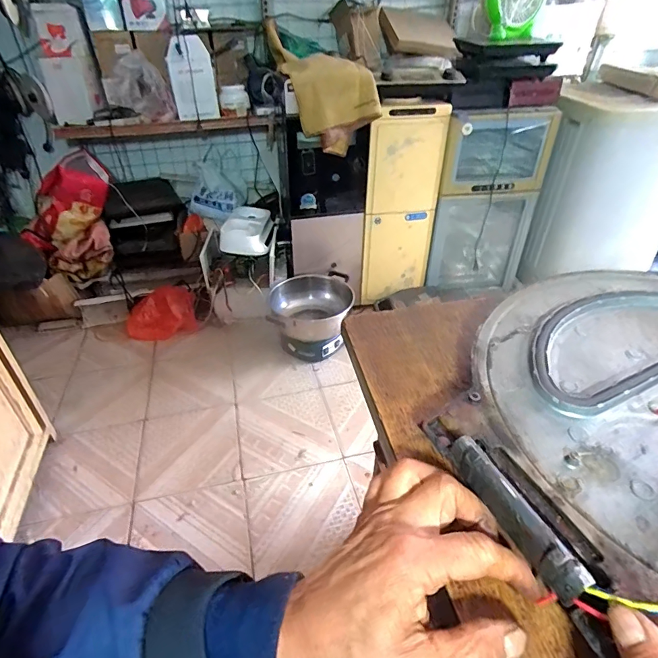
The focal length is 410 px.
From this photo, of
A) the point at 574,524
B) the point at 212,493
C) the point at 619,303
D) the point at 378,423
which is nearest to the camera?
the point at 574,524

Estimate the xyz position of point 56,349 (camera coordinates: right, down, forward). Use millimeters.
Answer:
(-1170, 87, 1726)

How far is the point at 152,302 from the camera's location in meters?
1.84

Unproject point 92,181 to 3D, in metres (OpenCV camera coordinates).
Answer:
(-0.987, -0.618, 1.661)

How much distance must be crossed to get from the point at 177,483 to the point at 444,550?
115.7 cm

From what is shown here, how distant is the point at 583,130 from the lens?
155.2 centimetres

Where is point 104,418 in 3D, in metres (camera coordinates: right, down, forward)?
(-0.771, 0.305, 1.399)

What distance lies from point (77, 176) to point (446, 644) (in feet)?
6.51

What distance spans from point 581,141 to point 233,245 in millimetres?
1402

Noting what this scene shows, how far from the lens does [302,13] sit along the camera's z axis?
6.068 feet

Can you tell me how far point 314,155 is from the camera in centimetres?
150.4

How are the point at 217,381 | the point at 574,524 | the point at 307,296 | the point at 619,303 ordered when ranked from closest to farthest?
1. the point at 574,524
2. the point at 619,303
3. the point at 217,381
4. the point at 307,296

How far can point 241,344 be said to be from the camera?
5.655 ft

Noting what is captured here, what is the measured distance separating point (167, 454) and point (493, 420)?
4.037 feet

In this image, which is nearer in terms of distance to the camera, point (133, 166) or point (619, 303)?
point (619, 303)

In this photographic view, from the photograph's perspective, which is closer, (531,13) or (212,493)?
(212,493)

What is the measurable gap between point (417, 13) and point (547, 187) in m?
1.09

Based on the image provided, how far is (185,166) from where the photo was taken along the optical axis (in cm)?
219.1

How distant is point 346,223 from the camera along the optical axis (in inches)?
66.08

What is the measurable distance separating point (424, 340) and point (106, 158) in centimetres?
223.1

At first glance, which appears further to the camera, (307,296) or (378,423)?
(307,296)

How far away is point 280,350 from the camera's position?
166.1 centimetres

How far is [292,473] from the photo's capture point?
1208mm
